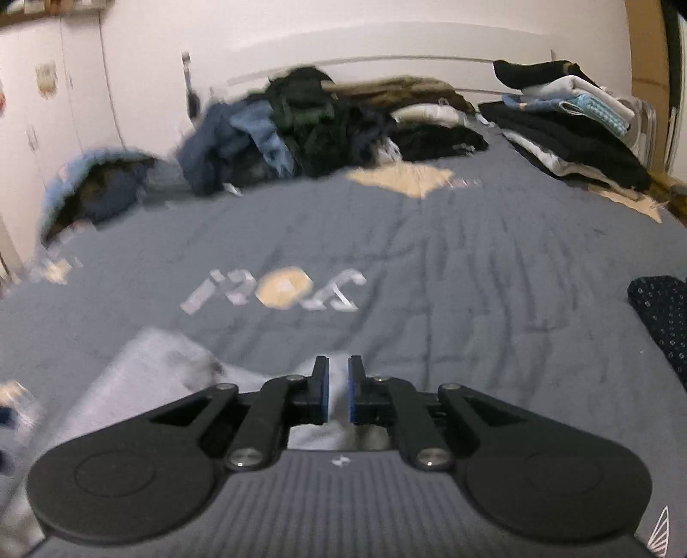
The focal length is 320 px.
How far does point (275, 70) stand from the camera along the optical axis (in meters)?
1.34

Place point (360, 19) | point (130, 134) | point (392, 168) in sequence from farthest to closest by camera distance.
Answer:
point (130, 134) → point (360, 19) → point (392, 168)

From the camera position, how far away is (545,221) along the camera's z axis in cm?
40.3

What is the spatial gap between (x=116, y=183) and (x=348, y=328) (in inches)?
34.23

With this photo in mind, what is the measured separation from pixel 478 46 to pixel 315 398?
164.3 centimetres

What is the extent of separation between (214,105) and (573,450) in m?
0.92

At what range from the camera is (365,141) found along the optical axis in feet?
2.14

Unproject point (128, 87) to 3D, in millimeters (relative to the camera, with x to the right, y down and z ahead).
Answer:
(-1500, -1428, 1558)

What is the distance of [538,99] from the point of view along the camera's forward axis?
61.7 centimetres

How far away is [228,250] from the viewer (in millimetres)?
423

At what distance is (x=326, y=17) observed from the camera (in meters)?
1.14

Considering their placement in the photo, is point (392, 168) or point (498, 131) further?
point (498, 131)

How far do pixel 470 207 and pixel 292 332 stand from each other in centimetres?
34.6

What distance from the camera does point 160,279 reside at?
0.38 m

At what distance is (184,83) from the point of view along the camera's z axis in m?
1.51

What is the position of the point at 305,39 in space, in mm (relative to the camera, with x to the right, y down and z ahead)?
(-172, -1226, 1216)

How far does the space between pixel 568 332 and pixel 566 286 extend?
0.07 metres

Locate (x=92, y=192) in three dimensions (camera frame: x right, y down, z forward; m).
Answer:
(-0.885, -0.345, 0.851)

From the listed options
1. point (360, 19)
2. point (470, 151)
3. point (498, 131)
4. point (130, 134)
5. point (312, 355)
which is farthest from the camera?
point (130, 134)

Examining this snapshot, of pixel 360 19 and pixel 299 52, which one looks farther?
pixel 299 52

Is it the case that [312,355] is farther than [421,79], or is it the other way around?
[421,79]

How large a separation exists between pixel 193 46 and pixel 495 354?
2.13 meters

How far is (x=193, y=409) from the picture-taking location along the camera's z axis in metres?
0.08
